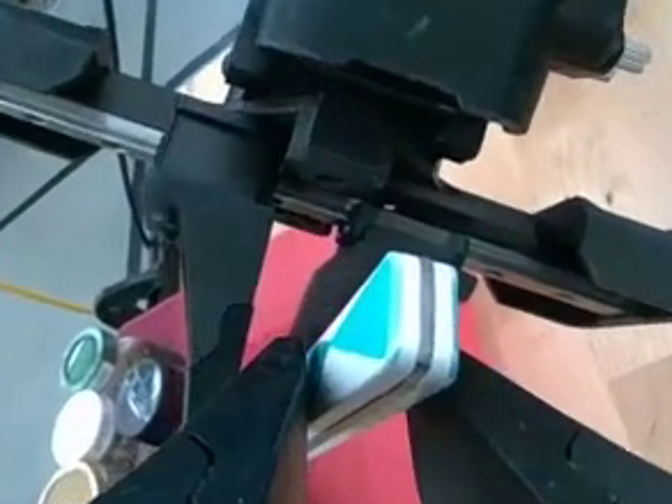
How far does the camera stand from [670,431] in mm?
333

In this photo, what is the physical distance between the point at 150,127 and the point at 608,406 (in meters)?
0.28

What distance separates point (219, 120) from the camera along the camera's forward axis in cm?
15.9

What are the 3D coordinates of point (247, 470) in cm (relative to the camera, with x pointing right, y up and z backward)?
(-0.8, -1.9, -6.6)

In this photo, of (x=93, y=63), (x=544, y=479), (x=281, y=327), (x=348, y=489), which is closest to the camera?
(x=544, y=479)

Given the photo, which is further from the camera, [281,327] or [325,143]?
[281,327]

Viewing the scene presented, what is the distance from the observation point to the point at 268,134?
0.536 feet

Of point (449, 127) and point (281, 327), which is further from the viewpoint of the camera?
point (281, 327)

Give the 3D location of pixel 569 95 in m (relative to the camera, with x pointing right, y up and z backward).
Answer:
(0.136, 0.092, -0.444)

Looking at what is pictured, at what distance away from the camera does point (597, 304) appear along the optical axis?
17.4cm

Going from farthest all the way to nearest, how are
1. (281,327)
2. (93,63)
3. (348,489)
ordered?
(281,327) → (348,489) → (93,63)

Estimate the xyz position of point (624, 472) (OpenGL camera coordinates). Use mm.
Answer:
(25, -19, -67)

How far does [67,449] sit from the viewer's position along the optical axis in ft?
1.38

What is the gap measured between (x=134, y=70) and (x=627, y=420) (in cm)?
295.9

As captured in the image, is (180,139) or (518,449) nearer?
(518,449)

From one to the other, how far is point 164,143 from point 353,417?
87mm

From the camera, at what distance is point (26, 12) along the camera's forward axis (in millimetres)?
148

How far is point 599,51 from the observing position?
0.419 feet

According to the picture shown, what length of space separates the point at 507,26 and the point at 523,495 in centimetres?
7.4

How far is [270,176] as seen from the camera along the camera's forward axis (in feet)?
0.54

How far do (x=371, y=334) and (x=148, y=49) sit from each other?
3.14 meters

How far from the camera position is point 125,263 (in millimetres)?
2414
